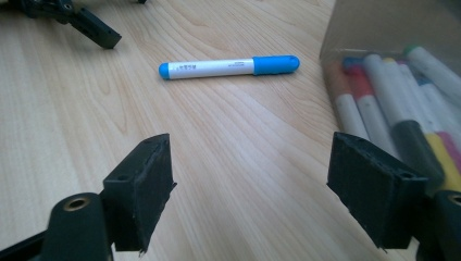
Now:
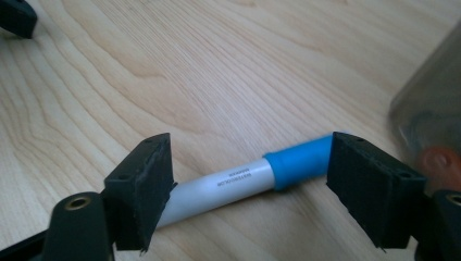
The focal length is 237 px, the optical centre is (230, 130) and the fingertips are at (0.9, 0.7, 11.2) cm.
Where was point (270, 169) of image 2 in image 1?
[252, 63]
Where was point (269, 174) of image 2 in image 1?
[251, 65]
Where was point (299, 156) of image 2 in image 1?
[268, 60]
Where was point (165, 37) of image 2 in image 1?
[210, 10]
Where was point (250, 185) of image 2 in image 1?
[242, 69]
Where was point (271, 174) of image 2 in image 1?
[253, 66]
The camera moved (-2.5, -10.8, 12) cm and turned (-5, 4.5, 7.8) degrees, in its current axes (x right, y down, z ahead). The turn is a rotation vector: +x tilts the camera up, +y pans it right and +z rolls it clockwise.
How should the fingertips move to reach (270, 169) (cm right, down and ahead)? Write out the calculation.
Match in image 1: (252, 63)
Lens distortion: small
Without the rotation = (252, 63) rotated by (5, -4.5, -7.8) degrees = (223, 39)
Shift in y = 39 - 169 = -130 px
Pixels from centre = 39 - 130 = -91 px
Depth = (focal length · move down - pixels from centre · move ahead) / shift = (237 · (-10.8) - (-91) · 12) / (-130) = (-2559.6 - (-1092)) / (-130) = -1467.6 / (-130) = 11.3 cm
Right of the camera = (x - centre x) · depth / focal length = (270 - 230) · 11.3 / 237 = 1.9 cm
Down from the camera = (y - centre y) · depth / focal length = (169 - 130) · 11.3 / 237 = 1.9 cm
From the fingertips = (right, down, depth) - fingertips = (1.9, 1.9, 11.3) - (0.9, 0.7, 11.2) = (1.0, 1.2, 0.1) cm
If I closed now, would that point be between the fingertips? maybe
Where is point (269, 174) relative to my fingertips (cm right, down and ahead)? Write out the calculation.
Match in image 1: (251, 65)
Lens distortion: small
Without the rotation = (251, 65) rotated by (5, -4.5, -7.8) degrees = (222, 41)
Shift in y = 41 - 174 = -133 px
Pixels from centre = 41 - 130 = -89 px
Depth = (focal length · move down - pixels from centre · move ahead) / shift = (237 · (-10.8) - (-89) · 12) / (-133) = (-2559.6 - (-1068)) / (-133) = -1491.6 / (-133) = 11.2 cm
Right of the camera = (x - centre x) · depth / focal length = (269 - 230) · 11.2 / 237 = 1.8 cm
Down from the camera = (y - centre y) · depth / focal length = (174 - 130) · 11.2 / 237 = 2.1 cm
From the fingertips = (right, down, depth) - fingertips = (1.8, 2.1, 11.2) - (0.9, 0.7, 11.2) = (0.9, 1.4, 0.0) cm
If I closed now, would that point be between the fingertips? maybe
